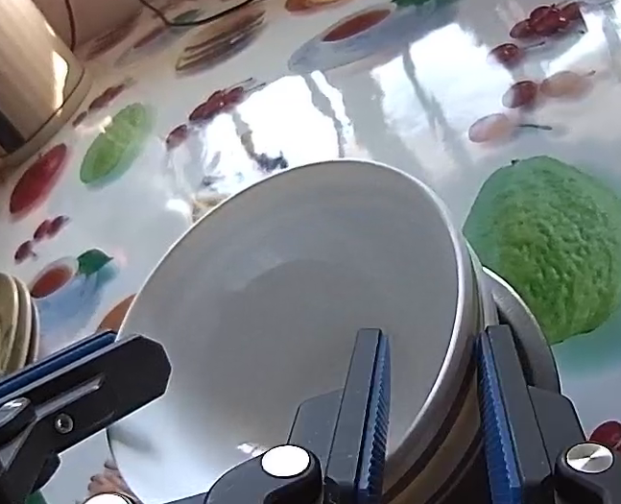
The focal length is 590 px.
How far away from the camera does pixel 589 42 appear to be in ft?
0.873

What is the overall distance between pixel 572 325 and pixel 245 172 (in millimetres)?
219

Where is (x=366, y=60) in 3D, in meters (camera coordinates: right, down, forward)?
(0.033, -0.120, 0.359)

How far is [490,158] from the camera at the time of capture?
25.8 centimetres

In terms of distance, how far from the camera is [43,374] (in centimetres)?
16.1

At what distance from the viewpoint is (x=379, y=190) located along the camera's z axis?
154mm

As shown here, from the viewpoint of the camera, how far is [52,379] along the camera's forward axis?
0.143m

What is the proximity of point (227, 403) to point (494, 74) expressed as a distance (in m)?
0.220

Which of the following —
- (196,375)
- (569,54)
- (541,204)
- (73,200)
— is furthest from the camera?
(73,200)

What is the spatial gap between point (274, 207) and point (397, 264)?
4.8 centimetres

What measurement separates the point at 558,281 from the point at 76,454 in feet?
0.847

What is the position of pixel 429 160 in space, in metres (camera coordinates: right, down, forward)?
(0.057, -0.044, 0.279)

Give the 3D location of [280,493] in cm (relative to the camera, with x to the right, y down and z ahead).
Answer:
(-0.5, 3.3, 7.6)

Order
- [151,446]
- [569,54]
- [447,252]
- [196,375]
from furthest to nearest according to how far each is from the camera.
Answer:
[569,54] → [196,375] → [151,446] → [447,252]

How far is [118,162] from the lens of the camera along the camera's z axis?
45.3 cm

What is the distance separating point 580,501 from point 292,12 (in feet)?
1.498

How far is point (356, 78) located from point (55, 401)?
27.5 centimetres

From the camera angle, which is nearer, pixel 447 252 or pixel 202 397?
pixel 447 252

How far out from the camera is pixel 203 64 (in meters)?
0.481

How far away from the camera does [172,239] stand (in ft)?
1.154

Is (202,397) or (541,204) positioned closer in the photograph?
(202,397)

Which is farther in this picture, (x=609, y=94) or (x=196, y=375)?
(x=609, y=94)

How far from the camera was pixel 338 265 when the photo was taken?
16.4 centimetres
